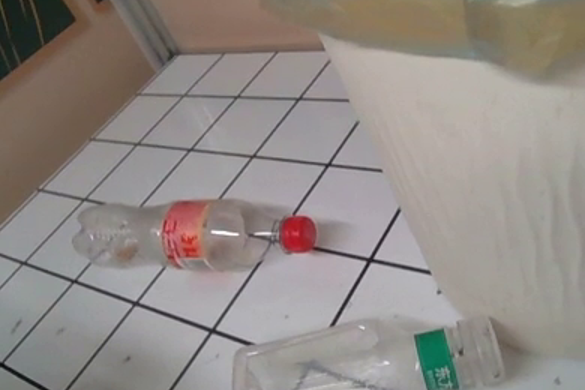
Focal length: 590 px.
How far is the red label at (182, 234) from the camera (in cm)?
51.4
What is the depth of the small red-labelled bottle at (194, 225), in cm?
50.3
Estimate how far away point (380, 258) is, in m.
0.475
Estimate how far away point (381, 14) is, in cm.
20.9
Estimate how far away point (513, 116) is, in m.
0.224
